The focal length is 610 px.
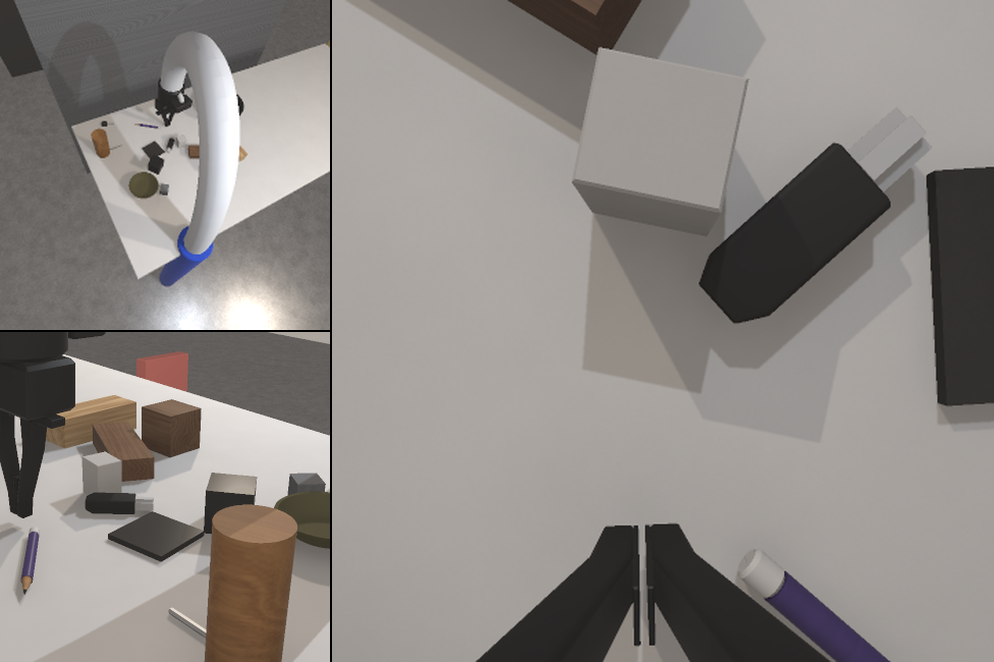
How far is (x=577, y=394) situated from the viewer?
14.1cm

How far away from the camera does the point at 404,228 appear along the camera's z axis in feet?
0.458

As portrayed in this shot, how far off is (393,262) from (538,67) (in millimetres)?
55

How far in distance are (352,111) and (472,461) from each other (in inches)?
3.31

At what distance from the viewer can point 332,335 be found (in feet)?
0.460

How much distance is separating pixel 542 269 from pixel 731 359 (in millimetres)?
48

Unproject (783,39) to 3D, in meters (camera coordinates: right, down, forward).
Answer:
(0.027, -0.066, 0.139)

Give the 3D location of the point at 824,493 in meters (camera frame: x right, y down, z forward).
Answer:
(0.037, 0.038, 0.142)

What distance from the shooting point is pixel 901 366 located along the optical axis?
141mm

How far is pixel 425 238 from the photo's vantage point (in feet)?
0.458

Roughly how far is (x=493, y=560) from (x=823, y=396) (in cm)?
8.5

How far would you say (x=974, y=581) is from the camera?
5.61 inches

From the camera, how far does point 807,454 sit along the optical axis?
141mm

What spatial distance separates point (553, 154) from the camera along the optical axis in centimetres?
13.9

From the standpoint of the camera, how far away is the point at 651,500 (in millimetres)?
142

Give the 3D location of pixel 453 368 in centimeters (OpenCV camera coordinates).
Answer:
(-4.8, 0.9, 14.1)
